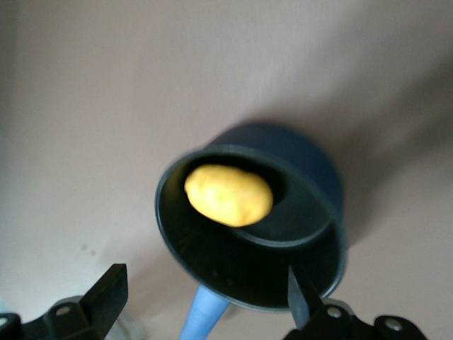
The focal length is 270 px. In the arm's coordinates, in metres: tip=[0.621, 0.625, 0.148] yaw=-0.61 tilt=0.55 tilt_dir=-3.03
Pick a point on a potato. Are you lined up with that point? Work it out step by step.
Potato: pixel (228, 195)
Where the gripper would land: (256, 199)
Offset right in the picture ≈ -0.022 m
Offset up in the picture ≈ 0.004 m
Picture right, in the arm's axes = (cos(yaw), sin(yaw)) = (cos(-0.61), sin(-0.61)) = (0.820, -0.573)
Picture up, in the arm's axes = (-sin(yaw), cos(yaw)) = (0.573, 0.820)
Move = offset right × picture right + offset up × picture up = -0.022 × (0.820, -0.573) + 0.004 × (0.573, 0.820) = (-0.016, 0.016) m
Target = tip + move = (0.621, 0.625) + (-0.016, 0.016) = (0.605, 0.641) m
Distance to move = √((-0.016)² + 0.016²) = 0.023 m
Lined up (within 0.02 m)? 0.023 ≥ 0.02, so no
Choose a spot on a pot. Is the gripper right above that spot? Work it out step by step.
Pot: pixel (318, 177)
Where the gripper would land: (256, 199)
Offset right in the picture ≈ 0.047 m
Offset up in the picture ≈ 0.030 m
Picture right, in the arm's axes = (cos(yaw), sin(yaw)) = (cos(-0.61), sin(-0.61)) = (0.820, -0.573)
Picture up, in the arm's axes = (-sin(yaw), cos(yaw)) = (0.573, 0.820)
Move = offset right × picture right + offset up × picture up = 0.047 × (0.820, -0.573) + 0.030 × (0.573, 0.820) = (0.056, -0.002) m
Target = tip + move = (0.621, 0.625) + (0.056, -0.002) = (0.677, 0.623) m
Distance to move = √(0.056² + (-0.002)²) = 0.056 m
Lined up (within 0.02 m)? 0.056 ≥ 0.02, so no
